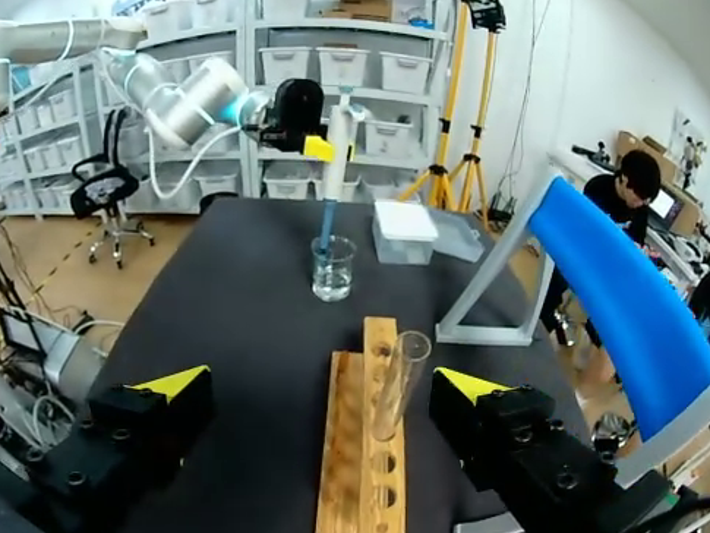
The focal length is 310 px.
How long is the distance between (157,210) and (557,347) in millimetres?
2800

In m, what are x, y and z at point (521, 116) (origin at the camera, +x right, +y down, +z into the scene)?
(1.348, -1.160, 1.975)

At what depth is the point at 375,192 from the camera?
2.029m

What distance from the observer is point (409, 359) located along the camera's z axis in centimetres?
15.5

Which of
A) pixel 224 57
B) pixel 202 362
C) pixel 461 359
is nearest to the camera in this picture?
pixel 202 362

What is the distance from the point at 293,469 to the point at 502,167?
2.619 metres

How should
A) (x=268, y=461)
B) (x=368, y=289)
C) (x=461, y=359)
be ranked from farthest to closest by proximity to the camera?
(x=368, y=289)
(x=461, y=359)
(x=268, y=461)

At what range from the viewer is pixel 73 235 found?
5.836ft

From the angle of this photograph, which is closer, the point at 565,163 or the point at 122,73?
the point at 122,73

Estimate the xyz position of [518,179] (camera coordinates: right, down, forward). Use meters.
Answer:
(1.449, -0.745, 2.358)

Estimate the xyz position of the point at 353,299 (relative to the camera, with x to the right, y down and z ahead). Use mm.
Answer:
(-2, 52, 488)

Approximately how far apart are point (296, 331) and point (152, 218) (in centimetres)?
225.6

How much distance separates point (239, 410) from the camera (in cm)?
31.4

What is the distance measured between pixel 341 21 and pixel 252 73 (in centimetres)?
59.7

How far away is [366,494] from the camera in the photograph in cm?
18.9

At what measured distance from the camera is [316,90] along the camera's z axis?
393mm

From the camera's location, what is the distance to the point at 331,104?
1908mm

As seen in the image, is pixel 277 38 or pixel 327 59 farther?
pixel 277 38

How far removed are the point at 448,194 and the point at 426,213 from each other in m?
1.249

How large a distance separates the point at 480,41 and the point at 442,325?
2.283 metres

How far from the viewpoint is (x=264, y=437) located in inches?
11.54

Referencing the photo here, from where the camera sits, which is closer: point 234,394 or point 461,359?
point 234,394

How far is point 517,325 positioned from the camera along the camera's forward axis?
18.33 inches
